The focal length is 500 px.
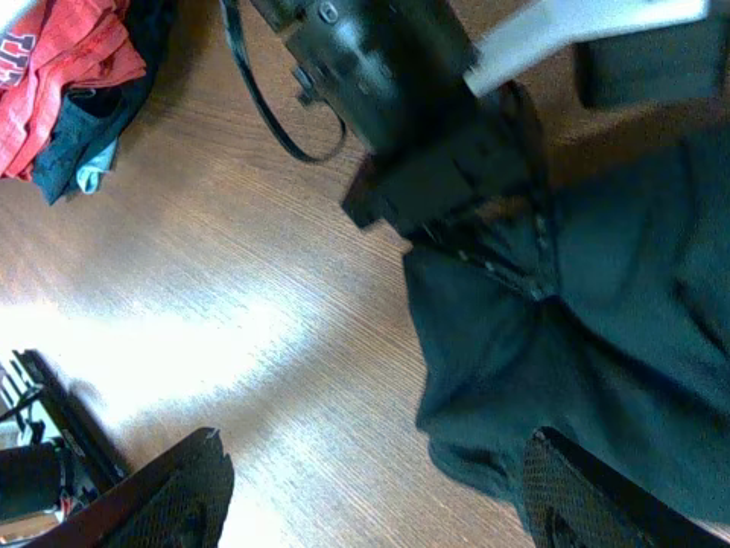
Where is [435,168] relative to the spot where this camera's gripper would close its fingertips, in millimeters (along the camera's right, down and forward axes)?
(21, -69, 64)

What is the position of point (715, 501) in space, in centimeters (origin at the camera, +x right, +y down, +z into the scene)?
(13.8, 8.9, 19.0)

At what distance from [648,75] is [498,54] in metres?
0.05

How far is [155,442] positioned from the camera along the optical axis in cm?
44.0

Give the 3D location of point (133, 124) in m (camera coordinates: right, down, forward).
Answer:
(-0.240, -0.156, 0.513)

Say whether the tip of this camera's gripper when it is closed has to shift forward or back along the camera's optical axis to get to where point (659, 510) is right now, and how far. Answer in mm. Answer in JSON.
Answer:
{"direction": "back", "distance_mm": 35}

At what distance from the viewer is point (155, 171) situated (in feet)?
1.57

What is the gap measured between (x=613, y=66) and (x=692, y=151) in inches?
3.07

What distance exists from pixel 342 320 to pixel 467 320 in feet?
0.32

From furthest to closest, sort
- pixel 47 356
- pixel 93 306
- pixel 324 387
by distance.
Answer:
pixel 47 356 → pixel 93 306 → pixel 324 387

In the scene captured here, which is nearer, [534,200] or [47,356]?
[534,200]

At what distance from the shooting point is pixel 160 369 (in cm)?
44.5

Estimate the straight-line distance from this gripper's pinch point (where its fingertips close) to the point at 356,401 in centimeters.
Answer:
22.4

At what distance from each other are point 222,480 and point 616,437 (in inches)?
7.10

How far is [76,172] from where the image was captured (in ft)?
1.76

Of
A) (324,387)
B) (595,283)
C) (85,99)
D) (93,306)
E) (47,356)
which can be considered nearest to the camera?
(595,283)

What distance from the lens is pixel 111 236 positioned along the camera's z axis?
519 millimetres

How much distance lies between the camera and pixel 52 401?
0.53 meters

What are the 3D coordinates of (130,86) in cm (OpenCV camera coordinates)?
(-22.2, -17.8, 46.7)

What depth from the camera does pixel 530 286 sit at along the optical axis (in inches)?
8.82

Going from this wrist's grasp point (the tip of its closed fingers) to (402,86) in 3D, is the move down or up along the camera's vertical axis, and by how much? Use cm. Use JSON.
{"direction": "up", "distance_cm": 9.6}

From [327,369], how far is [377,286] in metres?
0.07

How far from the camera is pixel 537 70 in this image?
0.858ft

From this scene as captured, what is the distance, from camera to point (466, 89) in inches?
6.57

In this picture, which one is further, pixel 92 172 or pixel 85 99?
pixel 92 172

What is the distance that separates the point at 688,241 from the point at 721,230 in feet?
0.04

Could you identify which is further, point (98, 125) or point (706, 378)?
point (98, 125)
